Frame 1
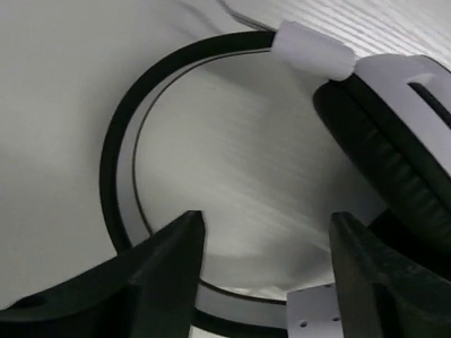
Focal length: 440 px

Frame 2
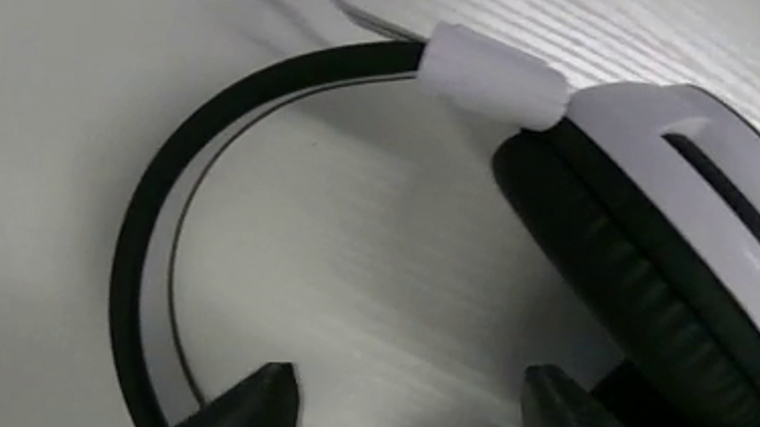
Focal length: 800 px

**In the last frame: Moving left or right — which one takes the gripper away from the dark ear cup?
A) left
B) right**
A

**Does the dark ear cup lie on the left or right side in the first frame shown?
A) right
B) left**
A

